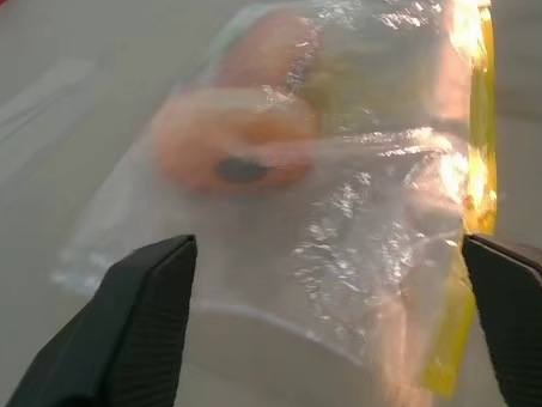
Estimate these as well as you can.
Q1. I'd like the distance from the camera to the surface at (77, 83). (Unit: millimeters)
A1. about 317 mm

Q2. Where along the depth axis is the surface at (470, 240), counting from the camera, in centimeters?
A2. about 9.5 cm

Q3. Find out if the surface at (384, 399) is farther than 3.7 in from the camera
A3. yes

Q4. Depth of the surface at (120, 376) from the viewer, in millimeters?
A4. about 60 mm

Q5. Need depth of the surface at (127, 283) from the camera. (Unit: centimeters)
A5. about 7.3 cm

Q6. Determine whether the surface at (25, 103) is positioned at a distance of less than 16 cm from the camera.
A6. no

